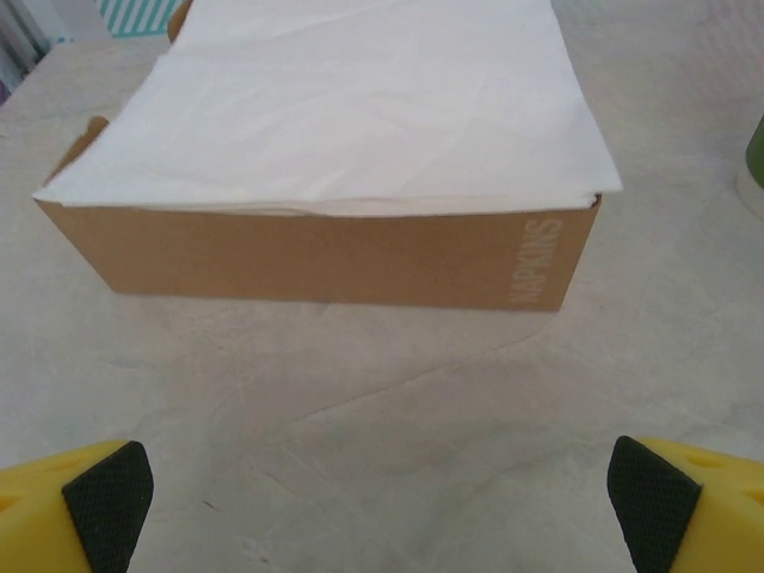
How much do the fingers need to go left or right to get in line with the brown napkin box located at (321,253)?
0.8 inches left

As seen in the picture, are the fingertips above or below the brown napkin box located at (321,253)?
below

